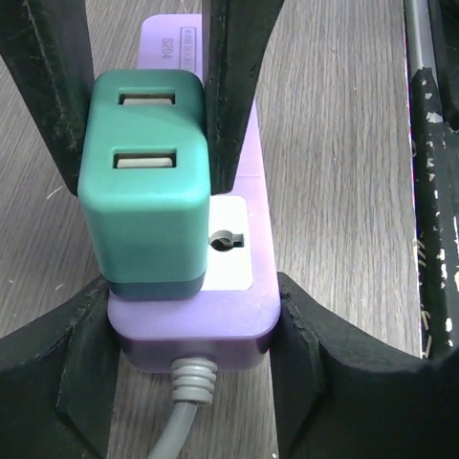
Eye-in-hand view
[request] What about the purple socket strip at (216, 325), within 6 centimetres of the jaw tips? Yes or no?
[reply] Yes
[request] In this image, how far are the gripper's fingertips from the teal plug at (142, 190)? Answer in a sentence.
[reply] From the fingertips, the distance to the teal plug at (142, 190) comes to 7.6 centimetres.
